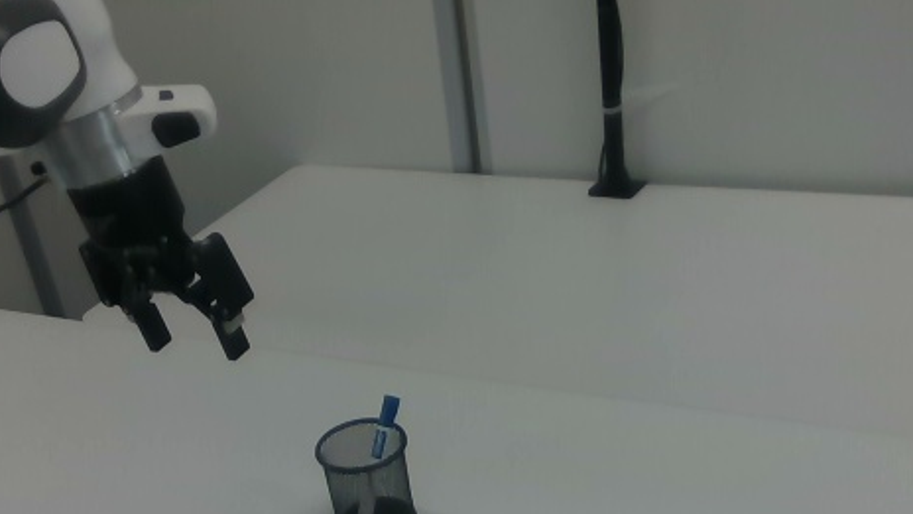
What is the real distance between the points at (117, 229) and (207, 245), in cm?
6.6
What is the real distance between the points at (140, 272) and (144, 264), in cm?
1.2
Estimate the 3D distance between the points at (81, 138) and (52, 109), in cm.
6.9
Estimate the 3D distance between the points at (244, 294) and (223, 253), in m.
0.037
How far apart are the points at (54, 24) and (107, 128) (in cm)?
8.7
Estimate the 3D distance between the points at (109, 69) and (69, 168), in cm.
7.4
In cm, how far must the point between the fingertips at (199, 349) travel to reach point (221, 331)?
5.8
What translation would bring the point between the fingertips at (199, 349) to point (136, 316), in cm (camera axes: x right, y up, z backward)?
-5.2, 2.8, -0.1
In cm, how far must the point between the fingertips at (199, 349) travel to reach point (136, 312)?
6.1
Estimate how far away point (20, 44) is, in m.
0.740
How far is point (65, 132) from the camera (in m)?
0.832
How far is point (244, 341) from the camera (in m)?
0.947
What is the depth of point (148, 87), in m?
0.885
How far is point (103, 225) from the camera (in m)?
0.882
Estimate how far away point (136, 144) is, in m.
0.850
